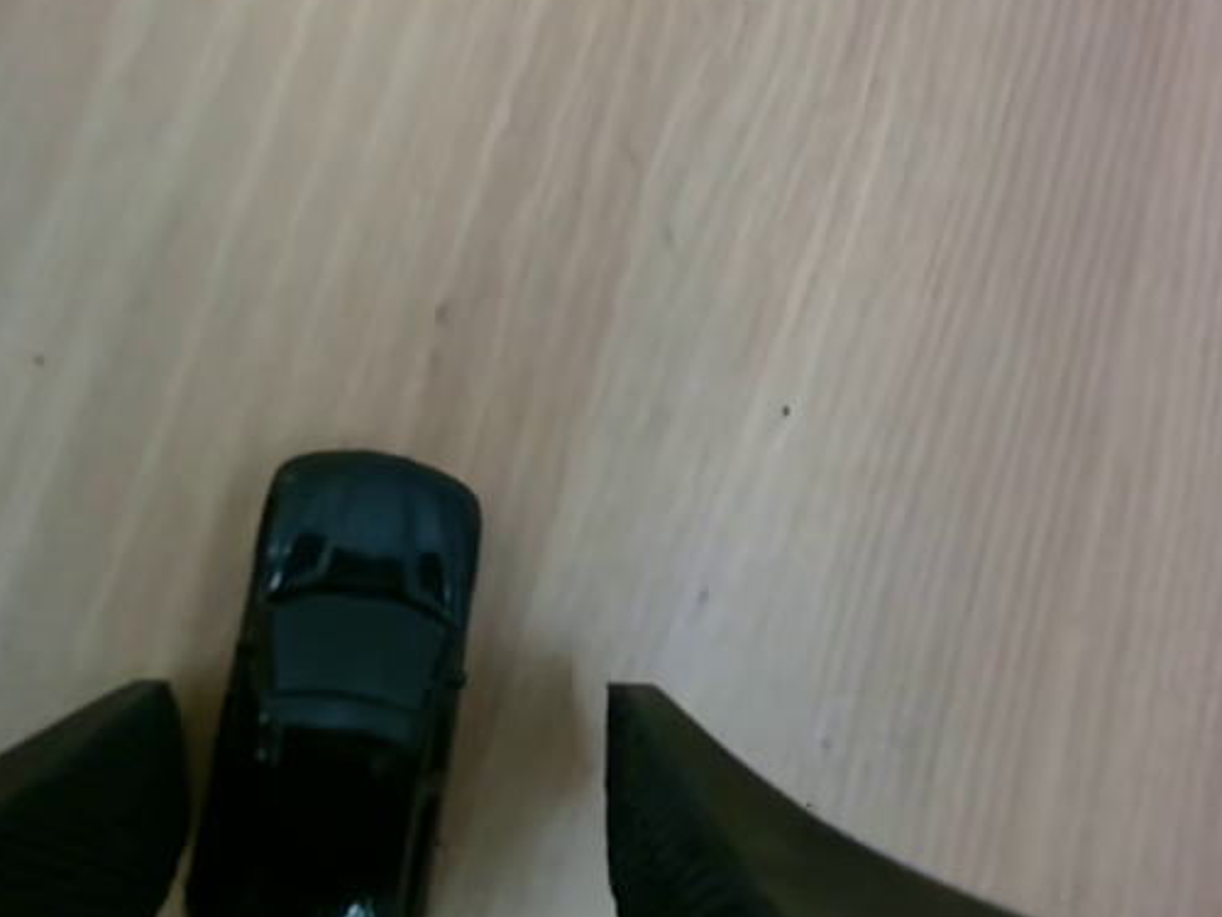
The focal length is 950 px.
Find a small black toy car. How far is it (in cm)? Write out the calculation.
Pixel: (343, 703)
Endpoints: (221, 727), (446, 769)
Size in the image = √((446 − 221)² + (769 − 727)²) = 229 px
Real size ≈ 2.7 cm
Depth = focal length × real size ÷ size in the image = 950 × 2.7 ÷ 229 = 11.2 cm
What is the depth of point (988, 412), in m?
0.148
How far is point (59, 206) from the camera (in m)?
0.127
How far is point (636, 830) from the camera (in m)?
0.108
